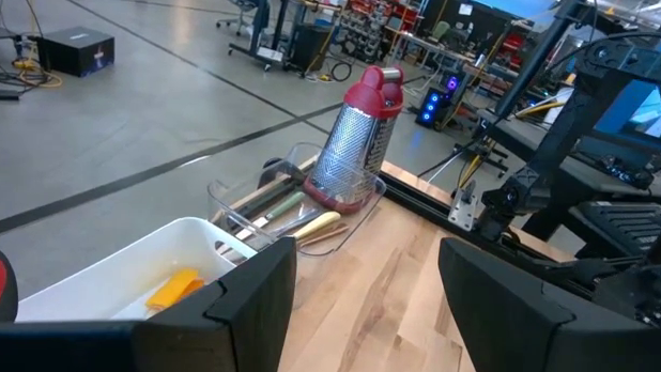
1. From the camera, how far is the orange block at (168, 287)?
0.388 m
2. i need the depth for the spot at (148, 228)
1.607 m
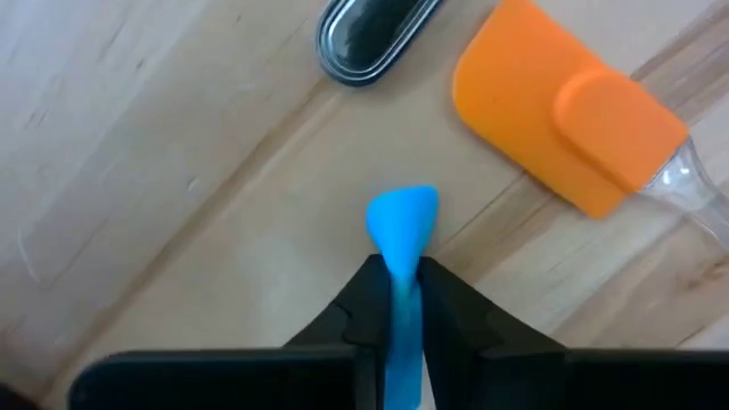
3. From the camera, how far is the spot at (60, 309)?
0.106 m
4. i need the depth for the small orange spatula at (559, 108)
0.077 m
